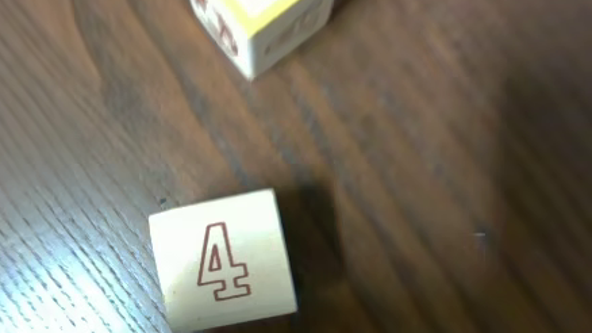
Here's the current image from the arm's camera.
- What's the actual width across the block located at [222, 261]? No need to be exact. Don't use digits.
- Three centimetres
